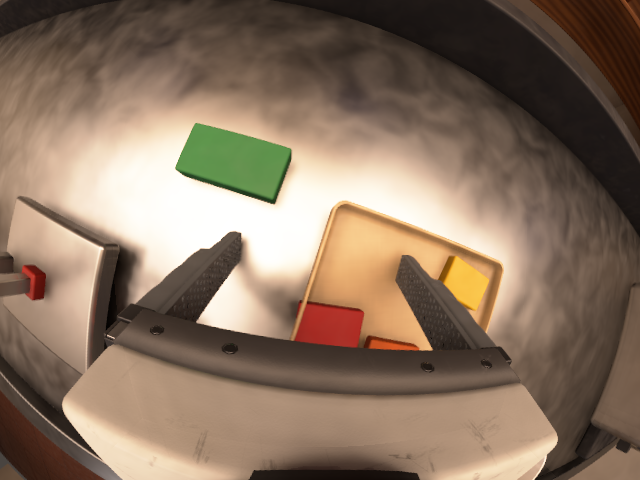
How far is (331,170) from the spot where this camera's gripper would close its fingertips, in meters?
0.078

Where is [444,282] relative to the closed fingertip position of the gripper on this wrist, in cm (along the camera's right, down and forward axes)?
(10.7, 2.3, 0.1)

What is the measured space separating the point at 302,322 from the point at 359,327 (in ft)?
0.148

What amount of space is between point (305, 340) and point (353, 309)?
4.5 cm

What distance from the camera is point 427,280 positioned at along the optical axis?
161mm

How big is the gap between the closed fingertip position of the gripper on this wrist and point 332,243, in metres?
0.015

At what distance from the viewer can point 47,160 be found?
7.53 inches

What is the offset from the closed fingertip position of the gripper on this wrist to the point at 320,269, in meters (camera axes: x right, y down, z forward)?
(0.000, 0.010, 0.001)

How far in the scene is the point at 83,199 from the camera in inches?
7.81

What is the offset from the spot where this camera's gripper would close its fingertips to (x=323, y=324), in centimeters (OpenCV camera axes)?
(0.2, 5.1, -1.2)

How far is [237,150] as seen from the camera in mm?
195

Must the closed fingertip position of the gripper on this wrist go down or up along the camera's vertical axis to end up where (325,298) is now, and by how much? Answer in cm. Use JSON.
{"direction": "down", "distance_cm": 3.3}

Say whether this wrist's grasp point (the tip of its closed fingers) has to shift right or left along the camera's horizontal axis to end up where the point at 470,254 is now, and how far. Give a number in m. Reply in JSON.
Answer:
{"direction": "right", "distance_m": 0.141}

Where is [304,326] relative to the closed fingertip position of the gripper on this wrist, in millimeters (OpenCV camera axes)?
(-13, 52, -14)

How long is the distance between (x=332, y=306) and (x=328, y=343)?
3.0 centimetres

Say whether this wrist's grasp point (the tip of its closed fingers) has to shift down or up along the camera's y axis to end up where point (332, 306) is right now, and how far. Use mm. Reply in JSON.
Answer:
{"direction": "down", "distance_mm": 38}

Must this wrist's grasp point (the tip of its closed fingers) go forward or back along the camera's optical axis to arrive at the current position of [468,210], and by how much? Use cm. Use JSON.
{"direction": "forward", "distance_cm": 3.4}

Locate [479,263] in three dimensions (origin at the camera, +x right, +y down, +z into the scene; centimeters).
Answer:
(15.6, 2.3, 22.6)

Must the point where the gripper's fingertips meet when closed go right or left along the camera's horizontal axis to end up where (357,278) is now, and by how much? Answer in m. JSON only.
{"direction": "right", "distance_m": 0.030}

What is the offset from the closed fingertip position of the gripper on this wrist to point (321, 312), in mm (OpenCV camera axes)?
(0, 41, -12)
